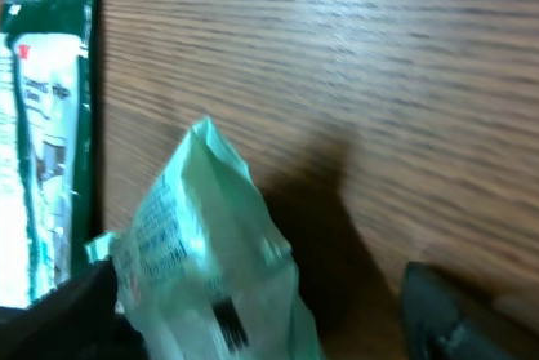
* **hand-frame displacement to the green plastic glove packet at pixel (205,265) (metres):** 0.012 left, 0.004 up and 0.001 forward
